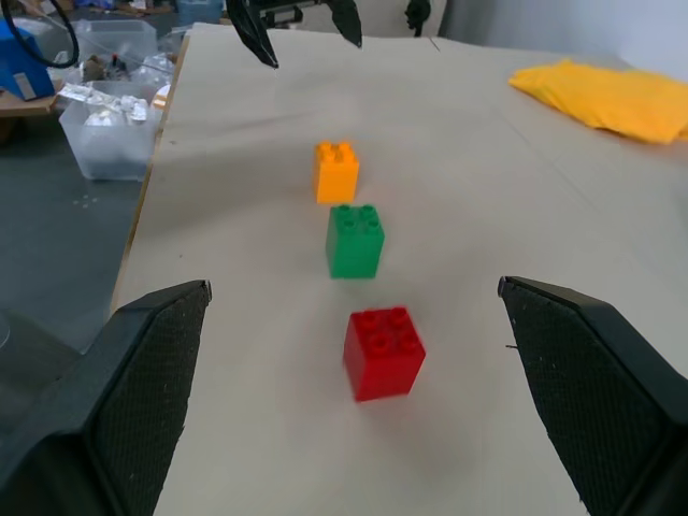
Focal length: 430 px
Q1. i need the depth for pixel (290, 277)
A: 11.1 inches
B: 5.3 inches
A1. A

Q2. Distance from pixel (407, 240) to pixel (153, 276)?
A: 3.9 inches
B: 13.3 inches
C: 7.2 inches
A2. C

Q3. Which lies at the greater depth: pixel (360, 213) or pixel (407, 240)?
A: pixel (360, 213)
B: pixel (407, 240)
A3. B

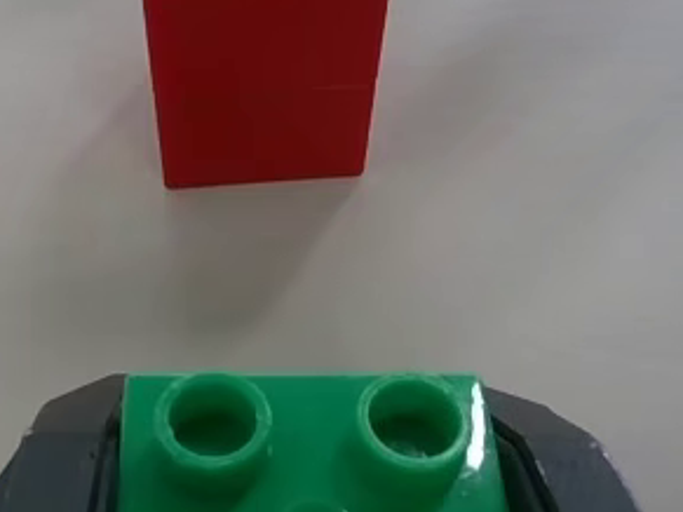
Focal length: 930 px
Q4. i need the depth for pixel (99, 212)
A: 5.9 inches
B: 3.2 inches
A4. A

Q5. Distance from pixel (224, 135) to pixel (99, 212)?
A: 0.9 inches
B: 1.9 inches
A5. A

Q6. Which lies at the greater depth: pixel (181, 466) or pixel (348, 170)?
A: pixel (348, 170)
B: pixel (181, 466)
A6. A

